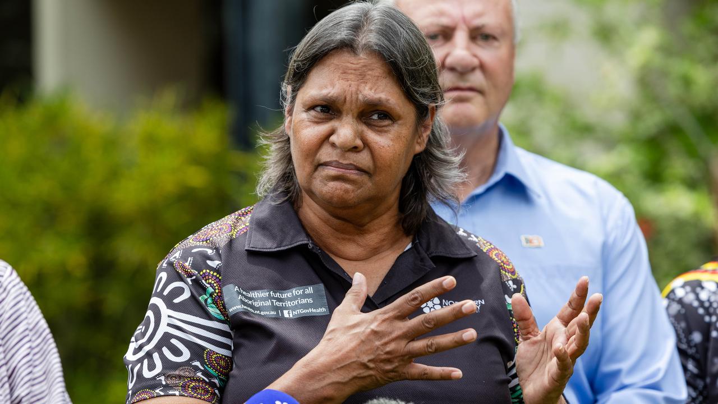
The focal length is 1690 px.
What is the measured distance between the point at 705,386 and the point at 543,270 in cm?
78

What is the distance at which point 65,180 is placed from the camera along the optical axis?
35.9 ft

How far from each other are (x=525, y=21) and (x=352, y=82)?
804 centimetres

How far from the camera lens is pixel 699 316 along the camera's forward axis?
20.6ft

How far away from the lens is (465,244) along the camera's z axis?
5004 mm

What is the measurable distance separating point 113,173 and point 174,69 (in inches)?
245

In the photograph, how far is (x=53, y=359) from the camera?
5.06m

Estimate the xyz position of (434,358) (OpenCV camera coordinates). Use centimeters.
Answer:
(20, 41, 444)

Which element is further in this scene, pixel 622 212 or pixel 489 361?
pixel 622 212

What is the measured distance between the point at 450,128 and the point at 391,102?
1706mm

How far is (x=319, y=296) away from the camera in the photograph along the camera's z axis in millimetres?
4477

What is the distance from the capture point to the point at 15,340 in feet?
16.1

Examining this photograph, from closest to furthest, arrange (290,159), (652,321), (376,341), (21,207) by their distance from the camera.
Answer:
1. (376,341)
2. (290,159)
3. (652,321)
4. (21,207)

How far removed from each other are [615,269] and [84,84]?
990 cm

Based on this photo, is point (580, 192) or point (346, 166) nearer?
point (346, 166)

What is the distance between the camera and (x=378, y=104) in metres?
4.57

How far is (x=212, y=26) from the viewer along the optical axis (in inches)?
696

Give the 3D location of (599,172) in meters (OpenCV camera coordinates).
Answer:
(1.64, -0.20, 11.48)

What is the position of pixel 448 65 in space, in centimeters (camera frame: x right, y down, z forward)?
(33, -50, 625)

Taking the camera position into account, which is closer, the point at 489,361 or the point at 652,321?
the point at 489,361

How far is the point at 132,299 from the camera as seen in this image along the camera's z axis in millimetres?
11297

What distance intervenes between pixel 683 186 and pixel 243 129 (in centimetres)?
318

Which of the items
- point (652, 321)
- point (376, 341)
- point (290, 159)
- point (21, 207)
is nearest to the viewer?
point (376, 341)
